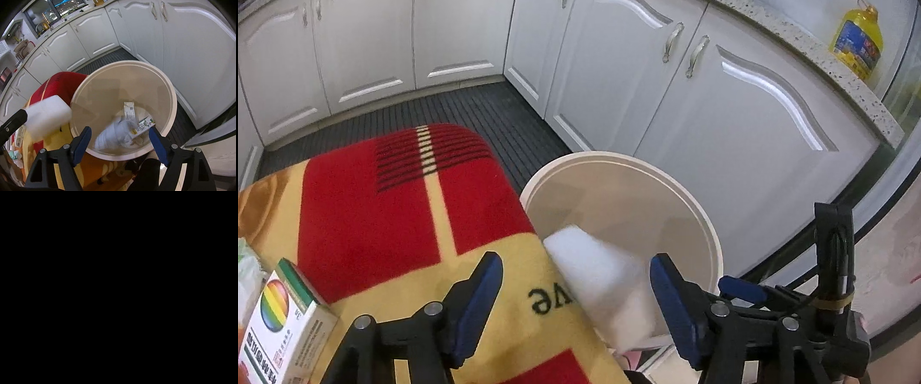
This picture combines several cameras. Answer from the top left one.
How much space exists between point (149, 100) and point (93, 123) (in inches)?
8.67

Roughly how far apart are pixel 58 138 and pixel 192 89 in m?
0.537

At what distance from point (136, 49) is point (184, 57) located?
0.557 m

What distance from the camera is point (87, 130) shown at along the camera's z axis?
100 millimetres

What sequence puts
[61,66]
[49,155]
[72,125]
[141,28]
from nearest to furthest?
[49,155] < [72,125] < [141,28] < [61,66]

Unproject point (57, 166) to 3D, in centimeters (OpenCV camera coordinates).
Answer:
(-10.2, 10.6, 9.9)

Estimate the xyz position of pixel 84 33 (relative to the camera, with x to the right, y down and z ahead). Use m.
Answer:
(-0.419, -0.890, 0.810)

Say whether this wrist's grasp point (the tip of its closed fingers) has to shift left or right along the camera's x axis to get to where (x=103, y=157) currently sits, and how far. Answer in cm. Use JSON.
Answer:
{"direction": "left", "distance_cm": 2.7}

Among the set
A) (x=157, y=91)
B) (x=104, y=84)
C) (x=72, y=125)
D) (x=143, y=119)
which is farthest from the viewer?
(x=143, y=119)

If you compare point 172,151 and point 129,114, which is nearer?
point 172,151

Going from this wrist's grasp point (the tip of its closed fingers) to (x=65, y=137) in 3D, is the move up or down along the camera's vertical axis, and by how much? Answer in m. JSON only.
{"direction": "down", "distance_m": 0.031}

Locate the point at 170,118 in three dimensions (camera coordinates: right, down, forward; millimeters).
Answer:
(91, 25, 139)

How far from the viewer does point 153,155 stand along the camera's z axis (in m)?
0.399

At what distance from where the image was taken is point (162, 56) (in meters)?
0.446

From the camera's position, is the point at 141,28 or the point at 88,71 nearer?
the point at 141,28

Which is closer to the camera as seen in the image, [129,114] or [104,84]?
[104,84]

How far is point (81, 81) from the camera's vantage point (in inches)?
12.32

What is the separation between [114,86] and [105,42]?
3.499ft

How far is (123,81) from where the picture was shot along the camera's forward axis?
308mm

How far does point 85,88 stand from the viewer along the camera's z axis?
0.879 ft

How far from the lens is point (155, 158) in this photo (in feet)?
1.234

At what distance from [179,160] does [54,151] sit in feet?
0.364

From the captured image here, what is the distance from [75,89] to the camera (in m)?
0.279

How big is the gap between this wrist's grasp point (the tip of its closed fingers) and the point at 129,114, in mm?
264

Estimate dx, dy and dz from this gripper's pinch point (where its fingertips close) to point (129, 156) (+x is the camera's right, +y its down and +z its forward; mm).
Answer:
(17, 49, 2)

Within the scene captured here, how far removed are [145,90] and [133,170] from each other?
0.474 meters

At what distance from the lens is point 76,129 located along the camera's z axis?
0.192 meters
